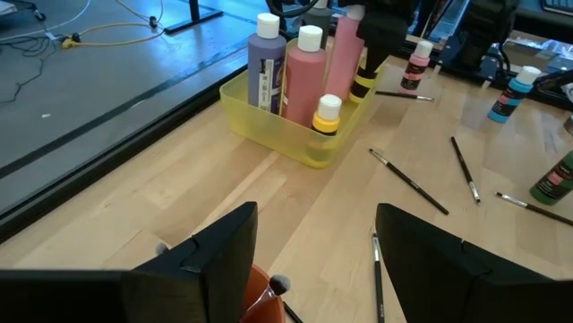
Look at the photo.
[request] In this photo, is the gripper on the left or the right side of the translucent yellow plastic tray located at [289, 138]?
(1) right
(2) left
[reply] (1) right
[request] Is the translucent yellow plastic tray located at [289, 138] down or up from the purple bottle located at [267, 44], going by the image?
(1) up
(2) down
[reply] (2) down
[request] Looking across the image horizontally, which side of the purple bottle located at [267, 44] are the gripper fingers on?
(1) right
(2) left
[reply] (1) right
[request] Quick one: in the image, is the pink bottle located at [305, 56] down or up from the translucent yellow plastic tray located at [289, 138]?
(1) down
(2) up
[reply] (2) up
